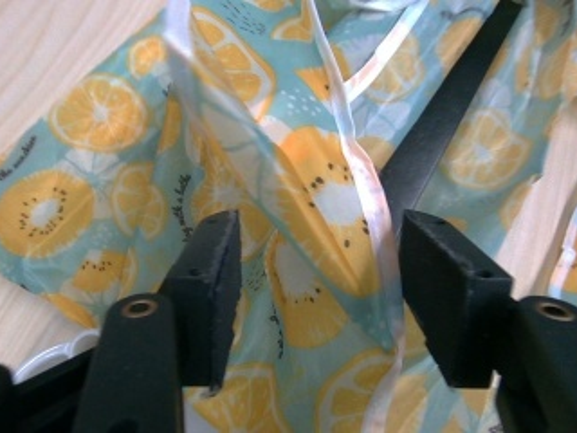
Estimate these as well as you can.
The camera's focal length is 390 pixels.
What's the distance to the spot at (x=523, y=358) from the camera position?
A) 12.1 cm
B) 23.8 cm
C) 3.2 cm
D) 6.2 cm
D
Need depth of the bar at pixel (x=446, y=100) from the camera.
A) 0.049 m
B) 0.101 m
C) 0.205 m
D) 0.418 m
C
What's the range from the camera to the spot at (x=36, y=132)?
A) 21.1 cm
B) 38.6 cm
A
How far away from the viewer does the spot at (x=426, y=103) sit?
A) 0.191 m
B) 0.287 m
A
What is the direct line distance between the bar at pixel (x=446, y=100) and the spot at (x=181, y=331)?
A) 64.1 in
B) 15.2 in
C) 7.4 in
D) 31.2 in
C
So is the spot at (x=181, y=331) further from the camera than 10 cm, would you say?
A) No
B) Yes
A
